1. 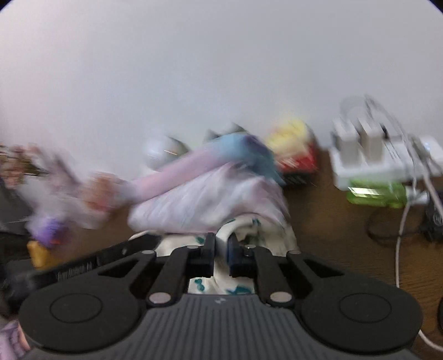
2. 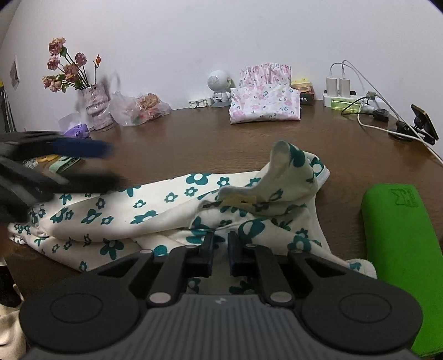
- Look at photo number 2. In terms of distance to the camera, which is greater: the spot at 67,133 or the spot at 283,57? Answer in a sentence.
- My answer is the spot at 67,133.
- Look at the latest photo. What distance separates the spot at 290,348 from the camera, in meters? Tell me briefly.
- Roughly 0.036 meters from the viewpoint.
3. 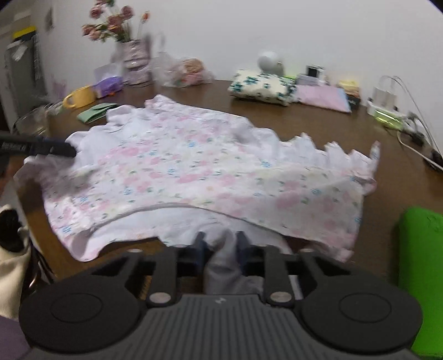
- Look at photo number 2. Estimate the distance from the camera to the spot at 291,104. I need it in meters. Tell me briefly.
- About 0.430 meters.
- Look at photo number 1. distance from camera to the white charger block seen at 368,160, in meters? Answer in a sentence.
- The white charger block seen at 368,160 sits about 0.244 meters away.
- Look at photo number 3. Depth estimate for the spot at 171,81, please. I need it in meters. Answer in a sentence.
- I'd estimate 0.702 meters.
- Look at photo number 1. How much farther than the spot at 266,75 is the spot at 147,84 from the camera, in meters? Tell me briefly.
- About 0.076 meters further away.
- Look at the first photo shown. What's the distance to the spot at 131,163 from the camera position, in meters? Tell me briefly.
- Approximately 0.595 meters.
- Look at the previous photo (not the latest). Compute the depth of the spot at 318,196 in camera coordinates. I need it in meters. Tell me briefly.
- Depth: 0.211 meters.
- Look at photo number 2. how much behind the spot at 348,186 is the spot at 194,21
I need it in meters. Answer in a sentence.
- The spot at 194,21 is 0.366 meters farther back.
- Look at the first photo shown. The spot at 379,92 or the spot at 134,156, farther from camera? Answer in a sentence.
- That's the spot at 134,156.
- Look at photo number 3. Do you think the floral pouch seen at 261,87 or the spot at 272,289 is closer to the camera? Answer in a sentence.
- It's the spot at 272,289.
